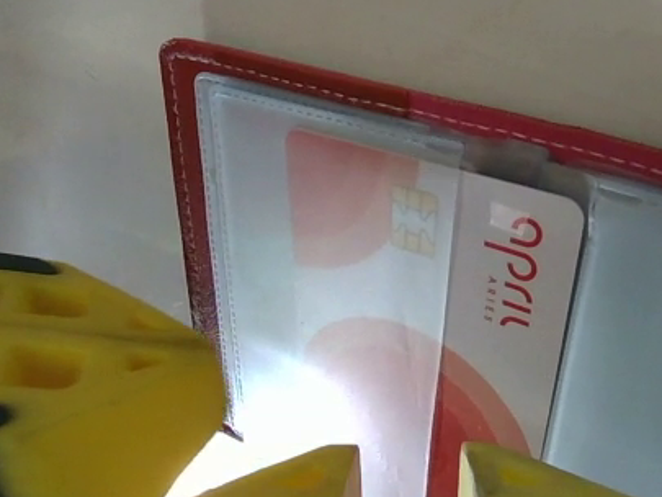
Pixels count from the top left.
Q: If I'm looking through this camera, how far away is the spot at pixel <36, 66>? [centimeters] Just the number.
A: 17.9
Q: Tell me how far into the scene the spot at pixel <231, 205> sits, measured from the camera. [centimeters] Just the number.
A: 13.7
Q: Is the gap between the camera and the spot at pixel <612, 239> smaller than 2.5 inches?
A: no
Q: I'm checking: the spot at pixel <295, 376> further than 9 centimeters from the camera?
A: yes
